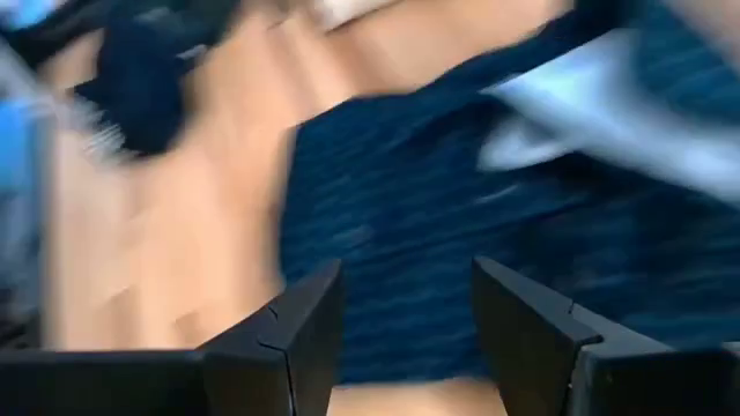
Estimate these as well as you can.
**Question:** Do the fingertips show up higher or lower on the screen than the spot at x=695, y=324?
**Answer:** higher

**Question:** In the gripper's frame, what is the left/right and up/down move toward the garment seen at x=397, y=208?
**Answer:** right 0.004 meters, down 0.032 meters

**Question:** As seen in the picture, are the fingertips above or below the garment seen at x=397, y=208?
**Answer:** below

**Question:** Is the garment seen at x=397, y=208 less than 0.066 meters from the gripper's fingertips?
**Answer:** no

